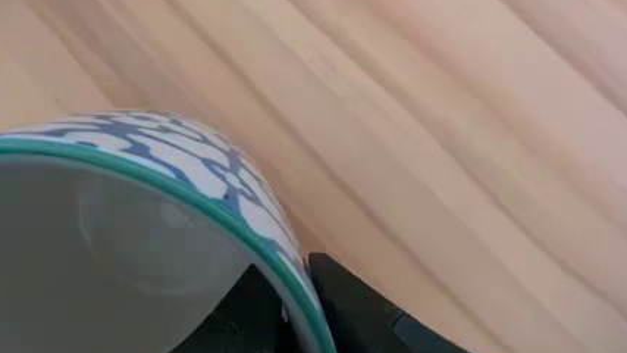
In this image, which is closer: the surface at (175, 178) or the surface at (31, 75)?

the surface at (175, 178)

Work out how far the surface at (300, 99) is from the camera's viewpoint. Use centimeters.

19.8 cm

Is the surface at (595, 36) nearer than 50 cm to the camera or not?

yep

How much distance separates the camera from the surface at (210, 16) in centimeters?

20.3 cm

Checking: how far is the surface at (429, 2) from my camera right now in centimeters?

19.8 cm

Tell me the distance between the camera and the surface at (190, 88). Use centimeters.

20.2 cm

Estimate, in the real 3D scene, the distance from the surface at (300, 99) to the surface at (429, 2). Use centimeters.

6.3 cm

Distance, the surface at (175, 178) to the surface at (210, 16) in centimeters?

15.1 cm

